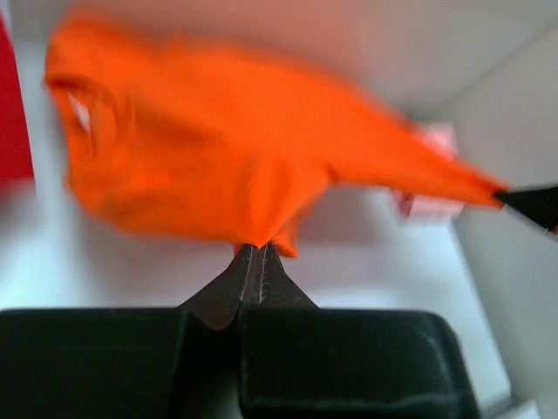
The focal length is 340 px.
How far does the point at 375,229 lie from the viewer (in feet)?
2.293

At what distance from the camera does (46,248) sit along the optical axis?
419 millimetres

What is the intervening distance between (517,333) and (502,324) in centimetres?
3.1

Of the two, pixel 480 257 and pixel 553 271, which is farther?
pixel 480 257

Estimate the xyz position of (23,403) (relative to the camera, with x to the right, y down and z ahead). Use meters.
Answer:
(-0.021, 0.016, 0.029)

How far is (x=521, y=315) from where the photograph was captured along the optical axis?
0.752 metres

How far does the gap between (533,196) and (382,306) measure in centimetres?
30.4

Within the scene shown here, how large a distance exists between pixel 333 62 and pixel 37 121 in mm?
540

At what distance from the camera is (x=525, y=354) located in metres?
0.746

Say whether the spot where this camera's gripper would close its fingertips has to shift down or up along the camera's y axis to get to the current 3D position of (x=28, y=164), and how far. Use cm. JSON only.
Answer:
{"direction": "up", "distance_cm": 7.1}

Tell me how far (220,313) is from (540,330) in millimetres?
898

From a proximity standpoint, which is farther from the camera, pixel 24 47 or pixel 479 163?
pixel 479 163

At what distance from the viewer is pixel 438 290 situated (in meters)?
0.728

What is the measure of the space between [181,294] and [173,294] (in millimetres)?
11

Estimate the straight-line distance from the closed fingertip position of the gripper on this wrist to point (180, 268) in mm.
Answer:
367

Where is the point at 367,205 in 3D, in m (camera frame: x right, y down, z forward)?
(0.198, -0.015, 0.712)

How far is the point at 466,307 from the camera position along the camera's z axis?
2.466 feet

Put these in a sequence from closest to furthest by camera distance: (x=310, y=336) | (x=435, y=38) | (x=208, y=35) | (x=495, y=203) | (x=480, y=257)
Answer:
(x=310, y=336) < (x=495, y=203) < (x=208, y=35) < (x=435, y=38) < (x=480, y=257)

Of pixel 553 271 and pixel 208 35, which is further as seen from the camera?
pixel 553 271

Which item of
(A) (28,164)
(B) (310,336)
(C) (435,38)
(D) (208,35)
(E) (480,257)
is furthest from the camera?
(E) (480,257)

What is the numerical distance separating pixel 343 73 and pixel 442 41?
0.679 ft

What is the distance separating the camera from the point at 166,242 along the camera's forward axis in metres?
0.491

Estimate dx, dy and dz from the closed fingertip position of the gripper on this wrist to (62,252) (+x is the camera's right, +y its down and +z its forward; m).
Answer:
(-0.258, 0.033, 0.276)

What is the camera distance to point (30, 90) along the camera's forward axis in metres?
0.472

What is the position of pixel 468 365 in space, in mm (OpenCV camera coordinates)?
(402, 312, 694)

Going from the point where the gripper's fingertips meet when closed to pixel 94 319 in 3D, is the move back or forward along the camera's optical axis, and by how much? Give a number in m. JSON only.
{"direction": "back", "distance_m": 0.116}

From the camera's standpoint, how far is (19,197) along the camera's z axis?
423 mm
